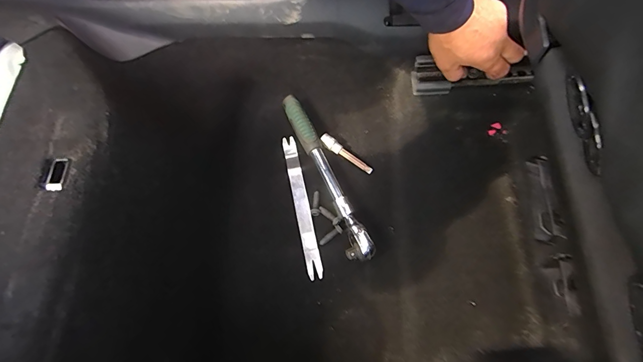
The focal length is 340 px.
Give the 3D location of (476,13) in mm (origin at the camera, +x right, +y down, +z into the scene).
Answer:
(202, -218, 442)

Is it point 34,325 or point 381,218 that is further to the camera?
point 381,218

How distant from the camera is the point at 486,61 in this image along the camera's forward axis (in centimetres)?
46.0

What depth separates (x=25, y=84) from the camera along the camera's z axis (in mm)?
369

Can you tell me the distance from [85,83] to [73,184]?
0.12 meters

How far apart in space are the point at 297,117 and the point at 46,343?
1.386ft

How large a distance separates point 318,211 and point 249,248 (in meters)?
0.12

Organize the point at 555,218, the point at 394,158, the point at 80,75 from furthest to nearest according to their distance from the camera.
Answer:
the point at 394,158, the point at 555,218, the point at 80,75

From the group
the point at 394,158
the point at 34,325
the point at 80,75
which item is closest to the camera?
the point at 34,325

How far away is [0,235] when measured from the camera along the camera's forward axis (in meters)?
0.31

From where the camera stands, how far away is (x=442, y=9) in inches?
16.01

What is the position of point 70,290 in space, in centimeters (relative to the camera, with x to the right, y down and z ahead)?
(-22.3, 9.7, 30.2)

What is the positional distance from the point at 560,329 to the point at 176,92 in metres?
0.64

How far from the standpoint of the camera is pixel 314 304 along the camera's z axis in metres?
0.50

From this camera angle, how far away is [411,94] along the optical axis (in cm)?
56.1

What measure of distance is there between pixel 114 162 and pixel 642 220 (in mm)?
452

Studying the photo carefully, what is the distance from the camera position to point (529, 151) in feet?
1.80

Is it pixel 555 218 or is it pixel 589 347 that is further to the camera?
pixel 555 218

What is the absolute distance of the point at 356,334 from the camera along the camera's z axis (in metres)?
0.47

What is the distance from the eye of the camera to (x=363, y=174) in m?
0.56

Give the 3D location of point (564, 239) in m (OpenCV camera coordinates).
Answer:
(0.325, 0.078, 0.454)

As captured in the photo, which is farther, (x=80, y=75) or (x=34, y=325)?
(x=80, y=75)

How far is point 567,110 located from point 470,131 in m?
0.23
